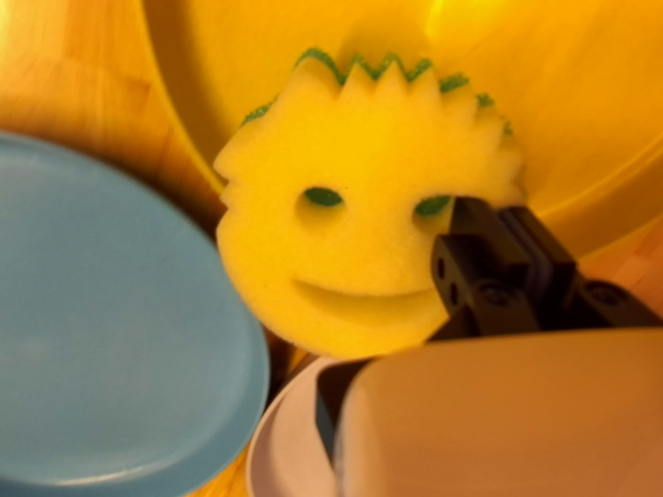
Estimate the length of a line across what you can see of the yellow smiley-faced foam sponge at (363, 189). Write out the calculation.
Real size ≈ 9.3 cm
Edges: (271, 329), (437, 78)
Size in pixels = √((437 - 271)² + (329 - 78)²) = 301 px
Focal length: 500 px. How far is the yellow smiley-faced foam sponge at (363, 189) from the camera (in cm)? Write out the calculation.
Depth = focal length × real size / size in pixels = 500 × 9.3 / 301 = 15.4 cm
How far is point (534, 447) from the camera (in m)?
0.063
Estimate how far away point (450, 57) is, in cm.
19.9
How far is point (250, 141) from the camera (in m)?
0.143
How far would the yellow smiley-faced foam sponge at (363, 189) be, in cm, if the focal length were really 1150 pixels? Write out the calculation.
Depth = focal length × real size / size in pixels = 1150 × 9.3 / 301 = 35.5 cm
